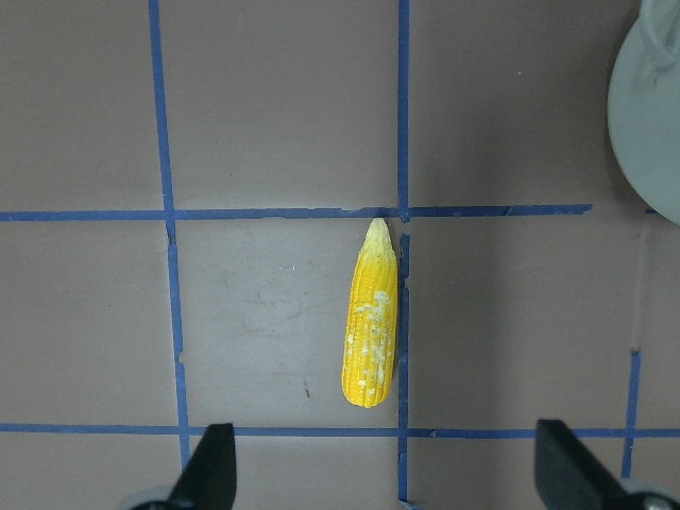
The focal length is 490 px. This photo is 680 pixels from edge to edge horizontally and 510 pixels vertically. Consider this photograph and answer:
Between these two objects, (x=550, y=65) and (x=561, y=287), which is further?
(x=561, y=287)

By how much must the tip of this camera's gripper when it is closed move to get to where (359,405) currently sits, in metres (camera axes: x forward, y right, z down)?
(0.330, 0.003, 0.092)

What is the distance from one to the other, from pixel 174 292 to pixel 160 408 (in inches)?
5.31

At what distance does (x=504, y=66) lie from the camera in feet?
1.545

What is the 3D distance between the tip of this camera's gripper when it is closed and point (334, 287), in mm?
357

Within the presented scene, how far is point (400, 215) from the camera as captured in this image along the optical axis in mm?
500

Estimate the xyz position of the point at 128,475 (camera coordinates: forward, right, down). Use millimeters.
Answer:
(562, -248, 254)

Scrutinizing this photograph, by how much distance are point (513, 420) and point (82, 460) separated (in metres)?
0.487

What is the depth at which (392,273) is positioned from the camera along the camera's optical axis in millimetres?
476

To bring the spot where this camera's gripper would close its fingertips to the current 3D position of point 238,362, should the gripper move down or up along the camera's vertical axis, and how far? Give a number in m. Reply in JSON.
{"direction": "down", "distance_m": 0.060}

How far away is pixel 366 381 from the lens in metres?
0.479

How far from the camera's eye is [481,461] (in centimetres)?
53.9

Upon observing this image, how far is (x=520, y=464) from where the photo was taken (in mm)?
538

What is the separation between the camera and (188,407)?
54.5 cm

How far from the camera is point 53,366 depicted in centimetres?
54.3

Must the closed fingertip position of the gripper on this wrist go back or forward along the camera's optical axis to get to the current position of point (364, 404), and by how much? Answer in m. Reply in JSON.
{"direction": "forward", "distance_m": 0.328}

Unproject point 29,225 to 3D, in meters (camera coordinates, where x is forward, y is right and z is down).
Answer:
(0.518, -0.334, -0.030)

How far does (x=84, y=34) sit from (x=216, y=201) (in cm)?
20.6

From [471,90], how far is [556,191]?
0.131 metres

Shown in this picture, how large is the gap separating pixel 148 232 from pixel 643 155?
486 mm

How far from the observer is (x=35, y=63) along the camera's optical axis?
19.30 inches

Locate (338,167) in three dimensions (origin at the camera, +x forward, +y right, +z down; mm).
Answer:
(495, -6, -87)

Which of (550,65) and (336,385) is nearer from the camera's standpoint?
(550,65)

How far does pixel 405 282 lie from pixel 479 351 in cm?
10.8

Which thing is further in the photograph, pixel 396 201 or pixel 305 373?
pixel 305 373
